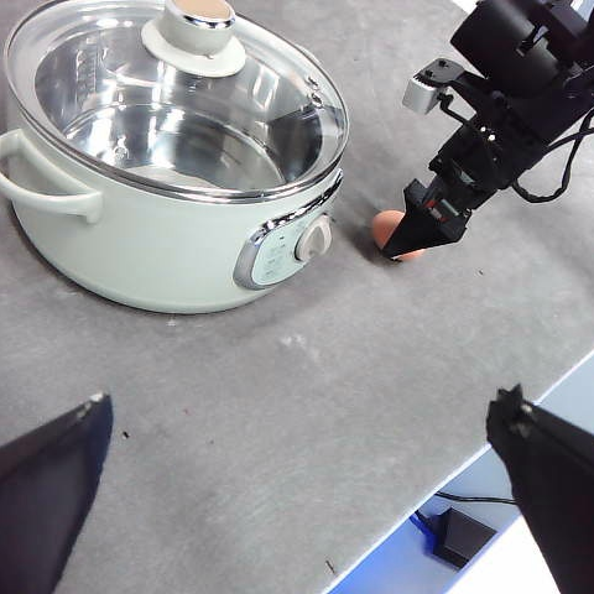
Operator: Suppose the image is cut in two down the middle and only the right piece is saved. Is the lid in the saved piece?
Robot: no
Operator: Should the camera pan right to bring the lid to the centre of the shot?
Robot: no
Operator: Suppose the egg near (384, 223) is slid to the right in the camera's view while the gripper stays still. Relative to the gripper, is the egg near (384, 223) moving away from it or toward it?
Robot: away from it
Operator: Scanning the photo bottom row first and moving up, which gets encountered later, the egg near (384, 223) or the lid?
Robot: the lid
